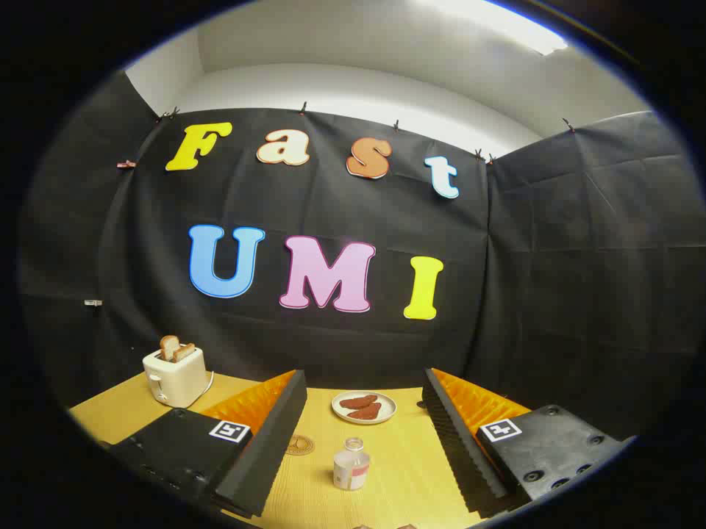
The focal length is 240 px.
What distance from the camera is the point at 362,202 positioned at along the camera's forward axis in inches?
37.58

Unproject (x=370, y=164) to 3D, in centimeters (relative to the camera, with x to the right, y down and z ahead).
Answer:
(7.0, -50.9, 98.7)

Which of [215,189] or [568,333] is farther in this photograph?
[215,189]

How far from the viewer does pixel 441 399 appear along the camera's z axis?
95mm

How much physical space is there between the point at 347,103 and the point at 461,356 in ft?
5.392

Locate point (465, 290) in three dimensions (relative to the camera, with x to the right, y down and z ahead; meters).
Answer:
(0.508, 0.132, 0.999)

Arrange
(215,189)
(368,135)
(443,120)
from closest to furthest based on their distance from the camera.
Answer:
(215,189), (368,135), (443,120)

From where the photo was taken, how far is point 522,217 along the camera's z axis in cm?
92.1

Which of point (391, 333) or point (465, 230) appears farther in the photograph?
point (465, 230)

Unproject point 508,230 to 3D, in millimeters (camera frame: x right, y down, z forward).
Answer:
(753, -201, 991)

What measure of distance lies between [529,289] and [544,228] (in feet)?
1.067

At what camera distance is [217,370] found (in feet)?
2.475

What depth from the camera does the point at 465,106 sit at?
4.234 feet

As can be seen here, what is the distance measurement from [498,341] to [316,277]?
33.93 inches

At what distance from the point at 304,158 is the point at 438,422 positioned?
107.6 cm

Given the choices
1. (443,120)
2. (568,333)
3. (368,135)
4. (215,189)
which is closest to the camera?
(568,333)

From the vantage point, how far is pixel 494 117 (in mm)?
1344

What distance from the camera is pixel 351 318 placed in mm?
883

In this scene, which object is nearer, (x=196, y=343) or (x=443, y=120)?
(x=196, y=343)

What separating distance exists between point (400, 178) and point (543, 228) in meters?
0.701

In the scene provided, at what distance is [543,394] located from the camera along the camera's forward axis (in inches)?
22.83

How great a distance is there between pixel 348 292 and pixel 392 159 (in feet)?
2.372

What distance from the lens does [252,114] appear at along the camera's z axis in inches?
35.74
